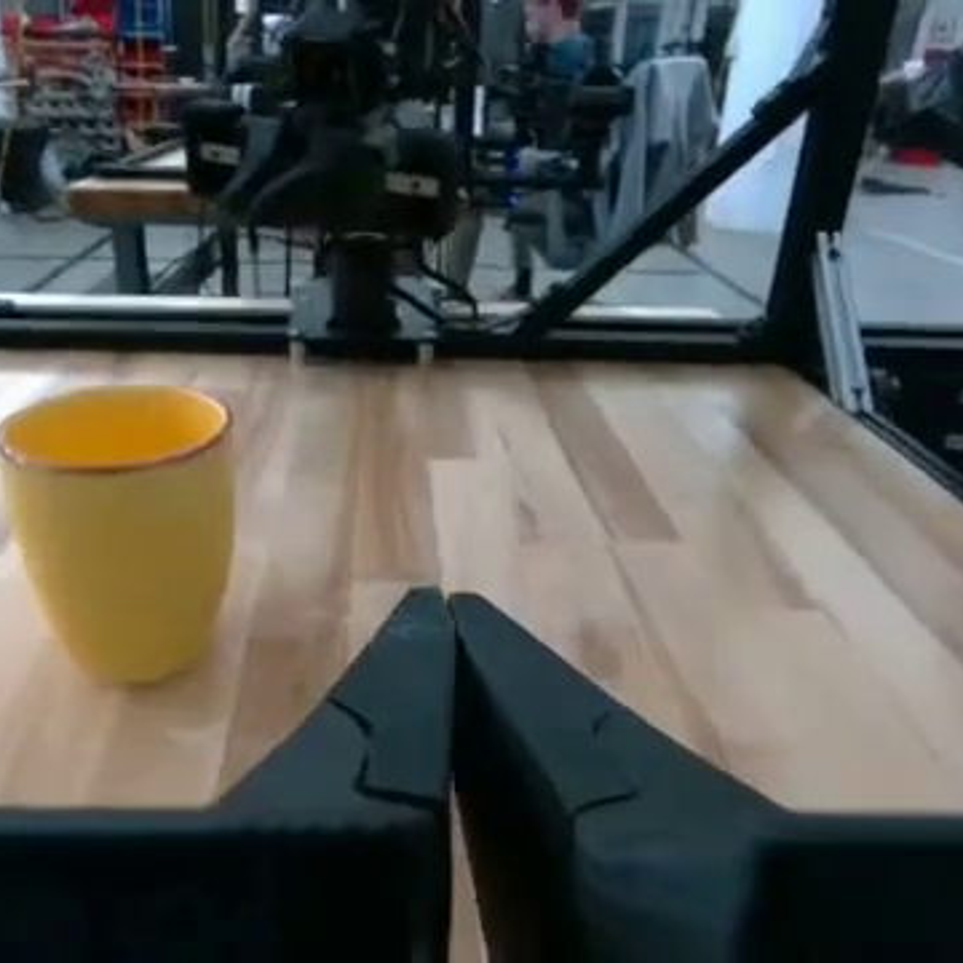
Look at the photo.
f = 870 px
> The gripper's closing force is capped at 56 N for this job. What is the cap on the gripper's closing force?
The closing force is capped at 56 N.
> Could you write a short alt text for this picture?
A robot gripper's view of a cup on a wooden table, with workshop equipment in the background.
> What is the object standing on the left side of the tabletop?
It is a cup with a darker rim.
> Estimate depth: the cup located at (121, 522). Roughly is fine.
About 30 centimetres.
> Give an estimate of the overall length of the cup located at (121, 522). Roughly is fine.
About 12 centimetres.
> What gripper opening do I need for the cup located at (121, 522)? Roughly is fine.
About 8 centimetres.
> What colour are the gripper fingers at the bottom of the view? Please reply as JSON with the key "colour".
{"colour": "black"}
